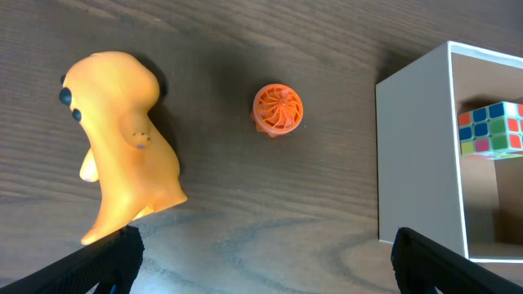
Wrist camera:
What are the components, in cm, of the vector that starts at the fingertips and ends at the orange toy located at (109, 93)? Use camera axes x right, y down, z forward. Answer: (-11.4, -7.4, 10.1)
